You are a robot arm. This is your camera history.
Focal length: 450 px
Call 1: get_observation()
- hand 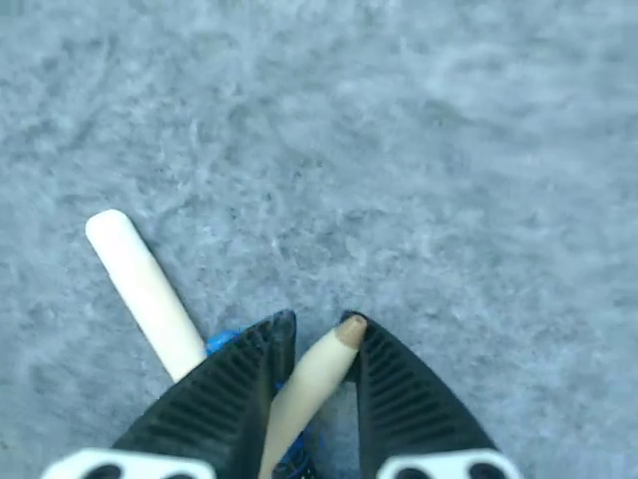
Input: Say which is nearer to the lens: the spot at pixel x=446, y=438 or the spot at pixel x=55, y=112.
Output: The spot at pixel x=446, y=438 sits closer.
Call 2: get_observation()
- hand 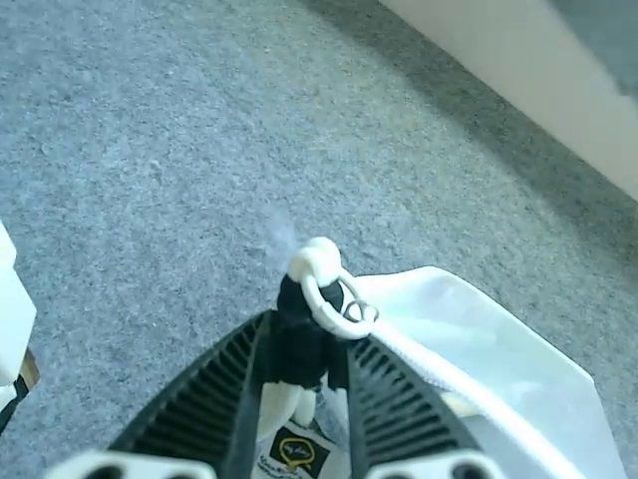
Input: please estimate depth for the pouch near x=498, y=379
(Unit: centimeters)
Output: Looks like 27.9cm.
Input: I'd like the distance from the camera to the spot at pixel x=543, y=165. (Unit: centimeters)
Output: Close to 46.4cm.
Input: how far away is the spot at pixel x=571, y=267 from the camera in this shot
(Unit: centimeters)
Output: Approximately 37.8cm.
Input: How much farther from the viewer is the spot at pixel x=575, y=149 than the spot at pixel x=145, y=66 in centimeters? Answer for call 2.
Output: The spot at pixel x=575, y=149 is 9.2cm farther back.
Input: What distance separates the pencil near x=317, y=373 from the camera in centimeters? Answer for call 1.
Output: Somewhere near 10.9cm.
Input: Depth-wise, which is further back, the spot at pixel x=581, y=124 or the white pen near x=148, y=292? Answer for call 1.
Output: The white pen near x=148, y=292 is farther.
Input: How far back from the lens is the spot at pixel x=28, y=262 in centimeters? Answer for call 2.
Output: 26.4cm.
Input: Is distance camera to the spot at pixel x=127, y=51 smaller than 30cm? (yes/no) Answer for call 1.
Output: yes
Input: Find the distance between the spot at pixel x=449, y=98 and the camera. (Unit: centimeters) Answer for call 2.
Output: Maybe 50.2cm.
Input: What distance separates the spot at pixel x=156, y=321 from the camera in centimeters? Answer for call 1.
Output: It's roughly 12.4cm from the lens.
